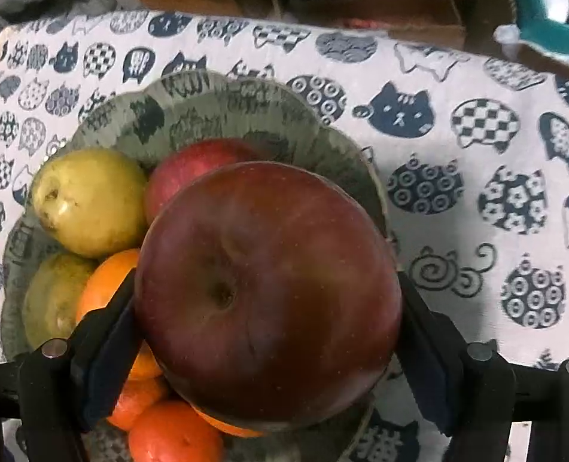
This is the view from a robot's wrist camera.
What's the distance from my viewpoint to the patterned green plate located at (x=198, y=94) in cm? Answer: 23.6
Is the spot at (x=541, y=254) farther from the camera than the large dark red apple located at (x=267, y=291), or is it the other way around? Answer: spot at (x=541, y=254)
For the spot at (x=422, y=206) and the spot at (x=200, y=330), how much farther from the camera is the first in cm? Answer: 9.9
Given 30 cm, is the spot at (x=545, y=195) nearer the camera than that? Yes or no? Answer: Yes
Of the spot at (x=185, y=77) and the spot at (x=157, y=299), is the latter farther from the camera? Yes or no? Answer: No
